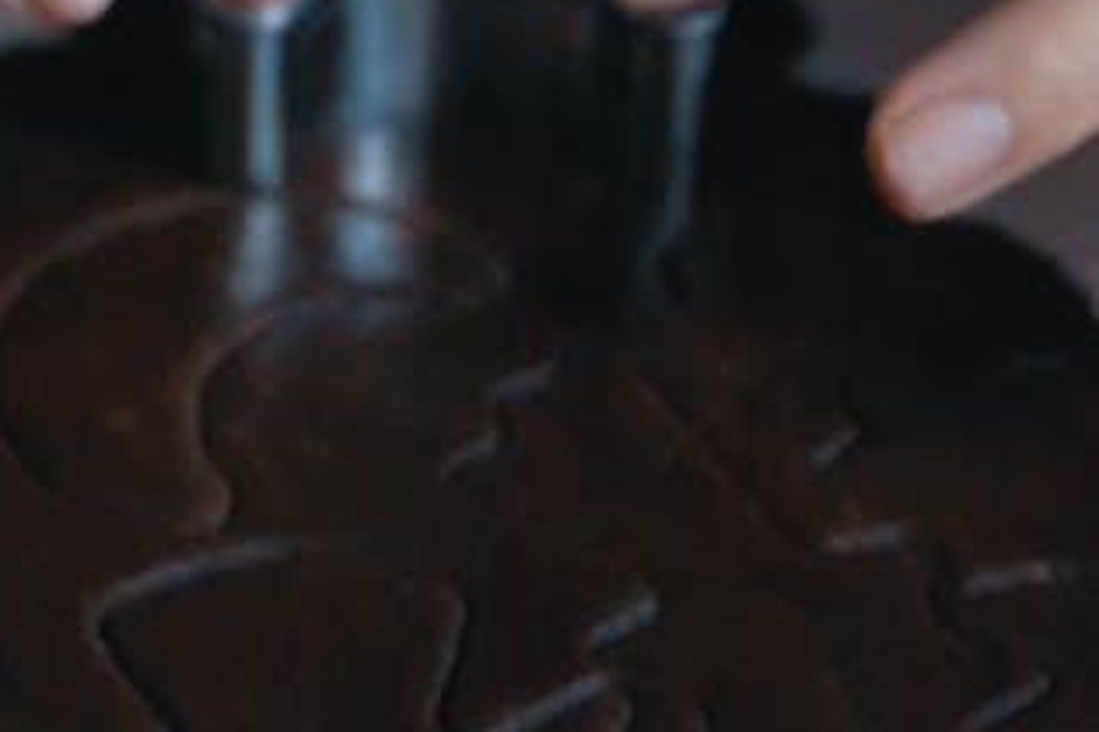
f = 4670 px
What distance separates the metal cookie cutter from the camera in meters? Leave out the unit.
0.562

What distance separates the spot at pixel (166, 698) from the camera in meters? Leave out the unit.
0.475

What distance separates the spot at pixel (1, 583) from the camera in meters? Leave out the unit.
0.489

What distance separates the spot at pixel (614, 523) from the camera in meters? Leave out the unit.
0.498

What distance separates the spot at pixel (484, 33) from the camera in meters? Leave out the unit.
0.561

